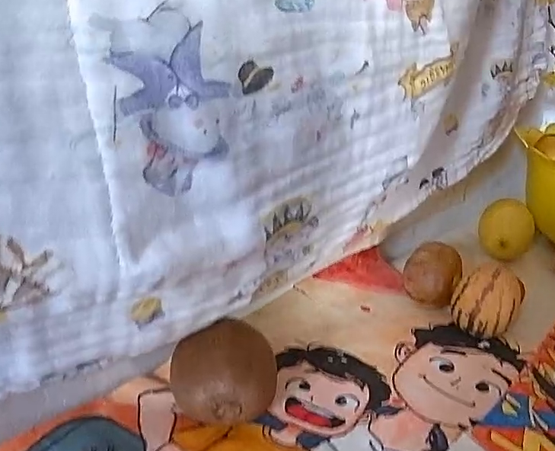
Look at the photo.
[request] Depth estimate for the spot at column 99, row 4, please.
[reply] 17.5 centimeters.
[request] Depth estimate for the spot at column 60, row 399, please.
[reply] 26.6 centimeters.
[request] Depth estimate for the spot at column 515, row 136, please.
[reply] 59.1 centimeters.
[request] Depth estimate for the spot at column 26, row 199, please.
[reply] 17.9 centimeters.
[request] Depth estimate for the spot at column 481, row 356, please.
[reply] 36.0 centimeters.
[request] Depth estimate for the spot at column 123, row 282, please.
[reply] 20.9 centimeters.
